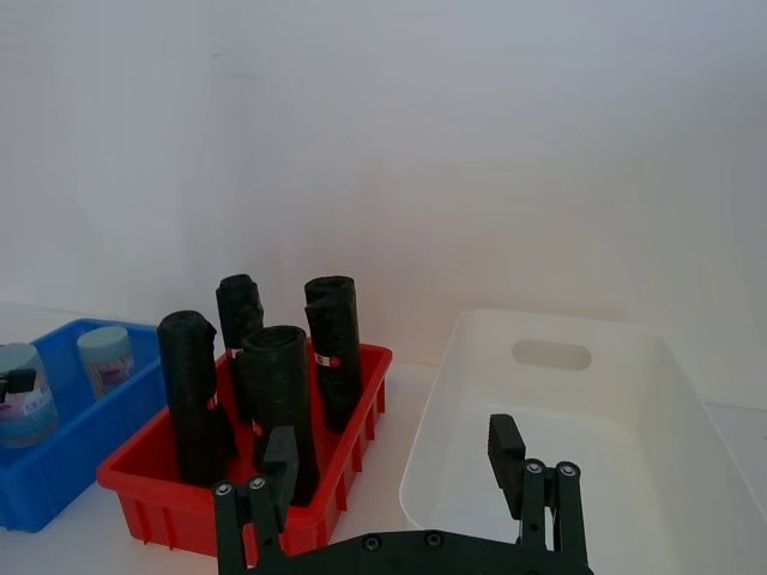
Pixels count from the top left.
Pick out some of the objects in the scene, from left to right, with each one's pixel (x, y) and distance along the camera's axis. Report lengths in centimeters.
1. plastic jar: [28, 418], 41.4 cm
2. blue plastic basket: [37, 482], 37.0 cm
3. plastic jar: [107, 357], 50.5 cm
4. red plastic basket: [157, 507], 34.1 cm
5. black plastic bag roll: [203, 430], 38.9 cm
6. black plastic bag roll: [241, 312], 44.7 cm
7. black plastic bag roll: [272, 363], 33.1 cm
8. black plastic bag roll: [331, 312], 43.0 cm
9. white plastic bin: [663, 492], 38.1 cm

